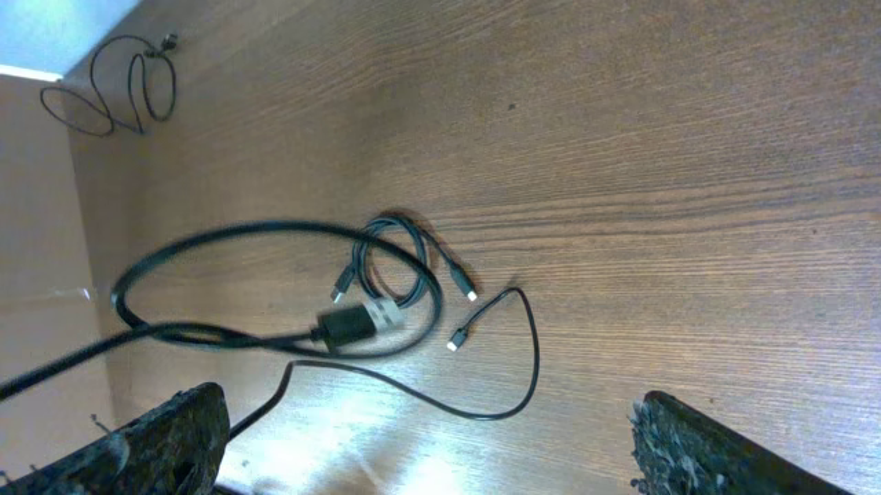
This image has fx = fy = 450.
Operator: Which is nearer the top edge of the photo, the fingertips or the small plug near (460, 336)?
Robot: The small plug near (460, 336) is closer to the top edge than the fingertips.
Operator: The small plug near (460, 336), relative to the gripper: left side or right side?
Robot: Right, as far as I can tell.
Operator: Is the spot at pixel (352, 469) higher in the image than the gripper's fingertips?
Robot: No.
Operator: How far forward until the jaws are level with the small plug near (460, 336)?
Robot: 251 mm along the approach axis.
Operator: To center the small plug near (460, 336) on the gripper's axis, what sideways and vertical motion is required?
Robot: It's 19 mm right and 161 mm down.
